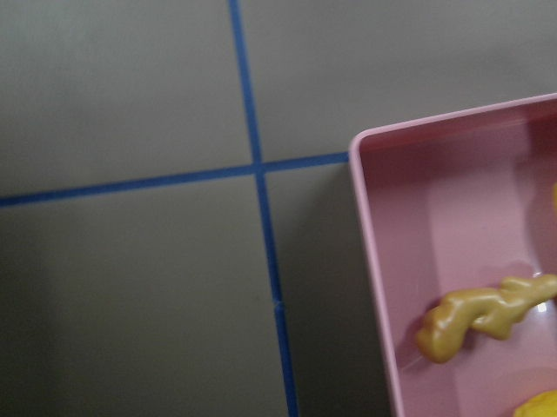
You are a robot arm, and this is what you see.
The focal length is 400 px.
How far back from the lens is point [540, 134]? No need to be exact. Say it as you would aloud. Three hundred seventy millimetres.
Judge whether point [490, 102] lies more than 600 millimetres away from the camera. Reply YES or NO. NO.
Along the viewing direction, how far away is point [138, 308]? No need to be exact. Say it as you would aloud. Four hundred ten millimetres.
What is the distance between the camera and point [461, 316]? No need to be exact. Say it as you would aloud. Three hundred sixty-three millimetres.
